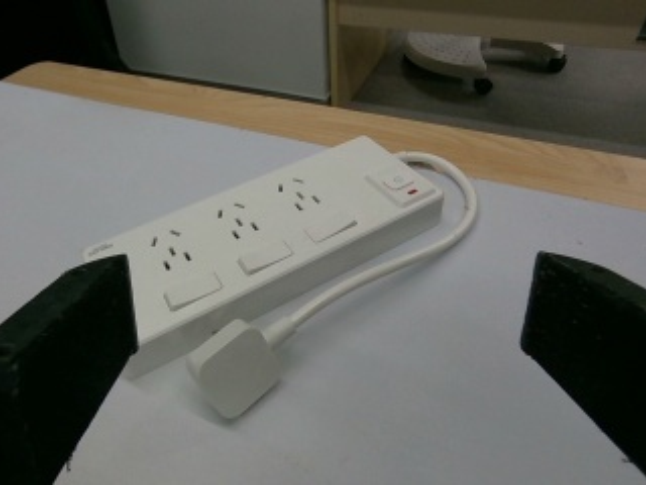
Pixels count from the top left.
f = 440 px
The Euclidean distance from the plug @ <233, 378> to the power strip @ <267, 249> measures 7.9 cm.
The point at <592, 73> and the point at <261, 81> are 126.9 cm apart.
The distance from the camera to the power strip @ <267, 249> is 25.1 cm.
